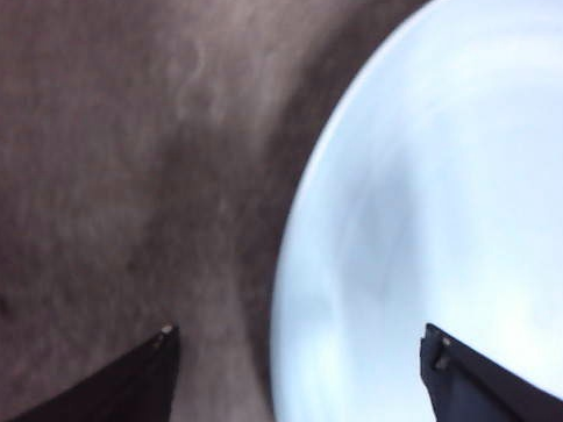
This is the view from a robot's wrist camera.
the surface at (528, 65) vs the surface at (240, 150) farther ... the surface at (528, 65)
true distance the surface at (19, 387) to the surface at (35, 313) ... 1.7 cm
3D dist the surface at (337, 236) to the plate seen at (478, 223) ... 4.7 cm
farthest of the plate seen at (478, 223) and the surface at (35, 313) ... the plate seen at (478, 223)
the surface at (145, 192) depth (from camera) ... 13.4 cm
